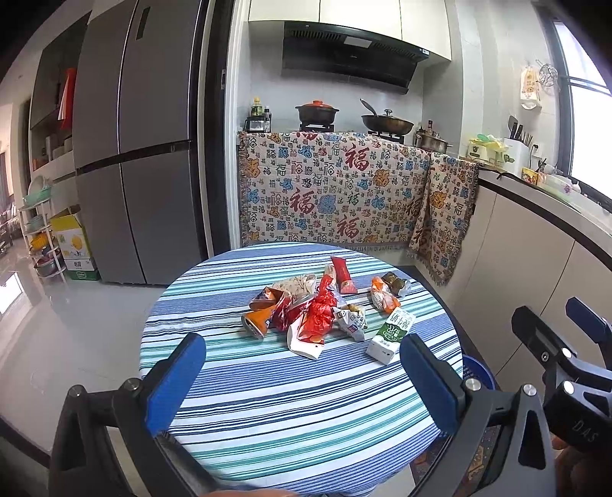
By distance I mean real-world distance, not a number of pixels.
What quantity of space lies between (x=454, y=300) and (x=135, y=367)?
1.55 metres

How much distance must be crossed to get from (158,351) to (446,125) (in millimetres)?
1786

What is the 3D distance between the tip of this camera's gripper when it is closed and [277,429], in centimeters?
23.4

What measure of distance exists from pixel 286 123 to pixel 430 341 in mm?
1512

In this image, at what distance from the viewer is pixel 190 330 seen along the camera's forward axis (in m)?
0.40

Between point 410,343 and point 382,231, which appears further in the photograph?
point 382,231

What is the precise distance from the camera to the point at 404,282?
1.763ft

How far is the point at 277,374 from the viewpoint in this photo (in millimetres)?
345

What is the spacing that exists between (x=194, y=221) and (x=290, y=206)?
1.544ft

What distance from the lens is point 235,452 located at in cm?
22.3

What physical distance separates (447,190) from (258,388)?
114.2 cm

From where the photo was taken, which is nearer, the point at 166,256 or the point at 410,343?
the point at 410,343

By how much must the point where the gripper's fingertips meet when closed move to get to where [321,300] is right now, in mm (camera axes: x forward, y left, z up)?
(293, -36, -31)

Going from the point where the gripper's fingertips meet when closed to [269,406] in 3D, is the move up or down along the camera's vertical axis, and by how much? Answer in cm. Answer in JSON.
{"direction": "down", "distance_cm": 17.0}

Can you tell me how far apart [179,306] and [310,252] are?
399 millimetres

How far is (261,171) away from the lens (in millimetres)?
994

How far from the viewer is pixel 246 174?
99.5 centimetres

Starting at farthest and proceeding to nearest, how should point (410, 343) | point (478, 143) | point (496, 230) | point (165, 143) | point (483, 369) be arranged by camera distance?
point (478, 143), point (165, 143), point (496, 230), point (483, 369), point (410, 343)

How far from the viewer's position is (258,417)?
27.5 cm

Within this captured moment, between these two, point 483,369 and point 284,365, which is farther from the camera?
point 483,369

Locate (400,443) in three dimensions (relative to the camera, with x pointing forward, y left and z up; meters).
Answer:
(0.238, -0.138, -0.252)

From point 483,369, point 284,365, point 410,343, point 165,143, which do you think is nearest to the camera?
point 410,343

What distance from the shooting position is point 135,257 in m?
1.09

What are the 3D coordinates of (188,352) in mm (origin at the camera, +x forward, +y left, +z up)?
(93, 52, -40)

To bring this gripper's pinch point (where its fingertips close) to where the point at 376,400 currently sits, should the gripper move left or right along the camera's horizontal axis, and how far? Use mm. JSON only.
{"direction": "right", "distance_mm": 115}

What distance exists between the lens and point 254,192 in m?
1.04

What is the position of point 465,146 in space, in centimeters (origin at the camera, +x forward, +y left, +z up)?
(104.9, -100.6, 72.6)
